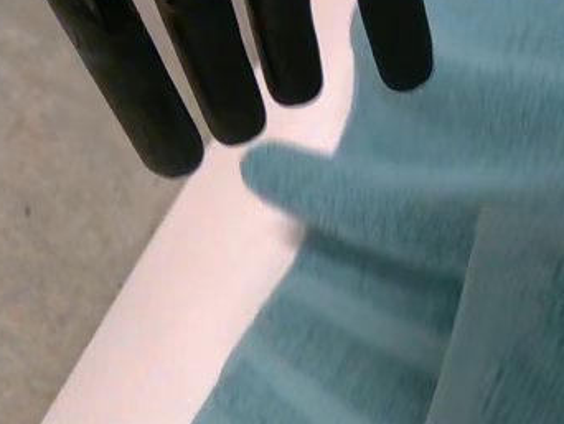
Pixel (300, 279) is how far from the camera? It's about 33.1 cm away.
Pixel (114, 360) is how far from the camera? It's about 51.9 cm away.
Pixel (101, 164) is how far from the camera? It's about 59.4 cm away.
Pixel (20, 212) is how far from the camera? It's about 56.8 cm away.
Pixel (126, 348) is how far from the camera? It's about 51.5 cm away.
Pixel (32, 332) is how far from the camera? It's about 57.6 cm away.
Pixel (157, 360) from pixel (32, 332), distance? Approximately 17.3 cm.
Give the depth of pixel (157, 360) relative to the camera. About 45.6 cm.
